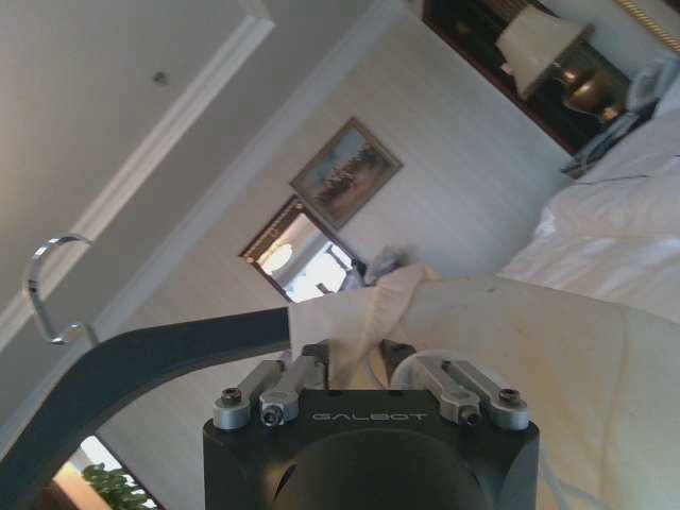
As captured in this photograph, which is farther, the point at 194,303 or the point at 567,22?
the point at 194,303

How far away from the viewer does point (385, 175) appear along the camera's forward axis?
11.851ft

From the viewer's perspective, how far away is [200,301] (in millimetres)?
3935

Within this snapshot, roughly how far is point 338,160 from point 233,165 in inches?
37.43

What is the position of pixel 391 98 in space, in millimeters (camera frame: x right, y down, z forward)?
(484, -1382, 3585)

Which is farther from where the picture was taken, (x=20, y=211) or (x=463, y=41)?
(x=463, y=41)

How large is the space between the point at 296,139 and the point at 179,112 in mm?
1186

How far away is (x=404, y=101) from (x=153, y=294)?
115.78 inches

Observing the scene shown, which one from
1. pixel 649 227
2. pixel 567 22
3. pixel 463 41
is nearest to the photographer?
pixel 649 227

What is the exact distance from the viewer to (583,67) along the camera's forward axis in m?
2.108

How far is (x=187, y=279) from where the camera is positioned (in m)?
3.949

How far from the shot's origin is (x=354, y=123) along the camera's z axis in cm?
363.2

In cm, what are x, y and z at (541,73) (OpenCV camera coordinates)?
(103.8, -93.1, 208.0)

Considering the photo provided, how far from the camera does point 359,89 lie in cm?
362.2

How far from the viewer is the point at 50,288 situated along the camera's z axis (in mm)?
2991

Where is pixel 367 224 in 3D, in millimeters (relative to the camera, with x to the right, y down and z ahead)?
(277, -293, 3659)

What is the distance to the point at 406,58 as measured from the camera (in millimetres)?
3552

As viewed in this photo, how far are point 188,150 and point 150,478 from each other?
3.299 meters

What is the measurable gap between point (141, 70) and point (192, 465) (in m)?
3.563

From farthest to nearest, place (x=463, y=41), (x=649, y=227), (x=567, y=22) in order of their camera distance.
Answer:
(x=463, y=41) > (x=567, y=22) > (x=649, y=227)

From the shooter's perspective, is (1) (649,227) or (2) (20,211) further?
(2) (20,211)

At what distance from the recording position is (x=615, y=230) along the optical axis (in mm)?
949

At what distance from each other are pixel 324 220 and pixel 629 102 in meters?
2.357
